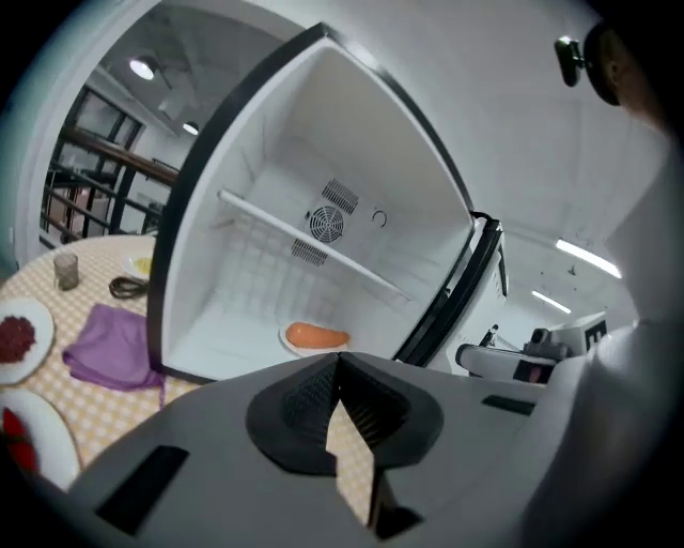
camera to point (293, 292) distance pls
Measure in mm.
363 mm
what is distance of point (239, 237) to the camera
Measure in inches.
10.7 in
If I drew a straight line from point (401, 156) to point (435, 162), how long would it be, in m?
0.050 m
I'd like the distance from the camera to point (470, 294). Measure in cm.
23.3 cm
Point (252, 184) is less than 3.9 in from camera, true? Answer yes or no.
no
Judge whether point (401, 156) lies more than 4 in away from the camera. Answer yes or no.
yes
